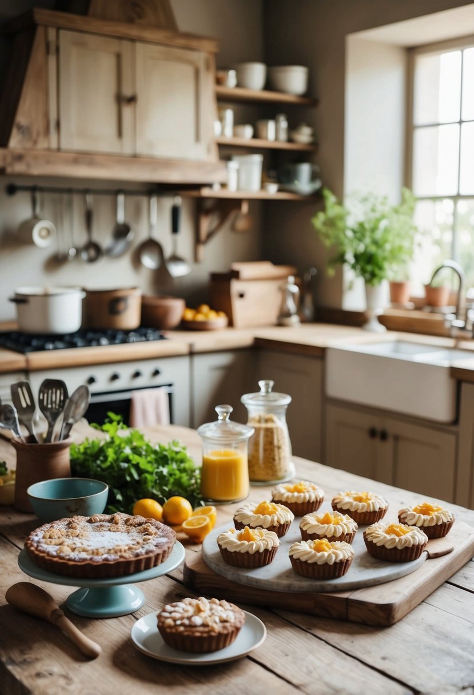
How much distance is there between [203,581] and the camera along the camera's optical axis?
1.21 metres

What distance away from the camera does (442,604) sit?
45.9 inches

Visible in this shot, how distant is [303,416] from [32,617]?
255 centimetres

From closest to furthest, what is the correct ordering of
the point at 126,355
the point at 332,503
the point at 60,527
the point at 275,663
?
the point at 275,663 < the point at 60,527 < the point at 332,503 < the point at 126,355

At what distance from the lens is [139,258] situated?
4.07 metres

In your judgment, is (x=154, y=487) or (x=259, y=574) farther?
(x=154, y=487)

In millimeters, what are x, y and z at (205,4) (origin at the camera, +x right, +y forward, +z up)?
(-170, 4148, 1848)

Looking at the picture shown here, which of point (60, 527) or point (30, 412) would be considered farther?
point (30, 412)

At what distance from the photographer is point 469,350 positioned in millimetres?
3369

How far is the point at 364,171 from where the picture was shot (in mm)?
4148

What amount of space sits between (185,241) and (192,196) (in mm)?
312

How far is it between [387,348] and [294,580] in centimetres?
275

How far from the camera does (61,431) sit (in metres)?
1.57

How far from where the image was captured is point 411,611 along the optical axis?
115cm

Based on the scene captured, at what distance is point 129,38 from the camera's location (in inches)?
135

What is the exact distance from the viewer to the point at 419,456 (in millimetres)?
3074

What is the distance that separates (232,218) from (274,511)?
328cm

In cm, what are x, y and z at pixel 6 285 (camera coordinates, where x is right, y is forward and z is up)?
(-110, 367, 30)

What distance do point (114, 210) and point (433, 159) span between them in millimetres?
1741

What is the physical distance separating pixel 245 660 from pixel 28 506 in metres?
0.71

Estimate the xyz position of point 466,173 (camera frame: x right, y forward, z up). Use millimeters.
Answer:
(1180, 3951, 894)

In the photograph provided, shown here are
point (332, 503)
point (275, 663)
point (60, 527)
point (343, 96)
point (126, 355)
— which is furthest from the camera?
point (343, 96)

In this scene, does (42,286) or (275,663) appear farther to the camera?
(42,286)
